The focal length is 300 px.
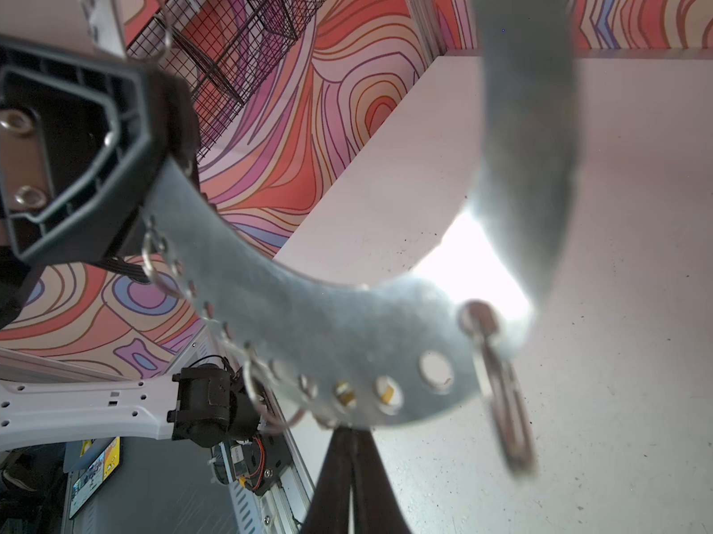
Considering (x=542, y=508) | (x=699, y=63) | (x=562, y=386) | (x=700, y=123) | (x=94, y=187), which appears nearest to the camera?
(x=94, y=187)

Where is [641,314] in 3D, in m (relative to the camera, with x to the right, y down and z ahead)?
(0.280, 0.044, 0.304)

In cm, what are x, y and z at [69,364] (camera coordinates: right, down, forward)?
(-57.4, 18.3, 57.9)

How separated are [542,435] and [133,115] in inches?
14.94

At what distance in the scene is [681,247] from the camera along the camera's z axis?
31.2 centimetres

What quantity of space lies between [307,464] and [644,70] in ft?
2.241

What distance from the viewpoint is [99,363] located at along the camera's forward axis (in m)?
0.610

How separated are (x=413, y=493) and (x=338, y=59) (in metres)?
0.709

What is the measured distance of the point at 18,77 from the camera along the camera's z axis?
0.077 metres

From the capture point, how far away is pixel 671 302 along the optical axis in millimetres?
296

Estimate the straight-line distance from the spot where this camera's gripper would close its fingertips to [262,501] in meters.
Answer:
0.430

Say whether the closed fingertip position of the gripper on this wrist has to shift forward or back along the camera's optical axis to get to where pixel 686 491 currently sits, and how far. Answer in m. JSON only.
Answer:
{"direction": "forward", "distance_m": 0.148}

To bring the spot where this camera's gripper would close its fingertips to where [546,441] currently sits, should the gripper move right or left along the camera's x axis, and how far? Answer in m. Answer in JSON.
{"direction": "right", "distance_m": 0.189}

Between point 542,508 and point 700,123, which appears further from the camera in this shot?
point 700,123

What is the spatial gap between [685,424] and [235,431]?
0.486 metres

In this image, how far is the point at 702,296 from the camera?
0.288m

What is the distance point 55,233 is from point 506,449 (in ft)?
0.434

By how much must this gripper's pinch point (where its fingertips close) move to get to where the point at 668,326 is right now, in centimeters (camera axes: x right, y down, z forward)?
(29.6, 0.2, 19.6)

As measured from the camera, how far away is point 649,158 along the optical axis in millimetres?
365

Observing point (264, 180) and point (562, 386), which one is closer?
point (562, 386)

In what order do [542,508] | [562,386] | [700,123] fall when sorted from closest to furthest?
[542,508] → [562,386] → [700,123]

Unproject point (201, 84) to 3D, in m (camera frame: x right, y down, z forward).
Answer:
(-0.259, -0.285, 0.490)

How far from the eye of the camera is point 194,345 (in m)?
0.673

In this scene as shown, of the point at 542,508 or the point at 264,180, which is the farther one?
the point at 264,180

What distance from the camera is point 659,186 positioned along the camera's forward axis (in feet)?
1.135

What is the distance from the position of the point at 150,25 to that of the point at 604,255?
25.83 inches

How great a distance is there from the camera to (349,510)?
0.063 m
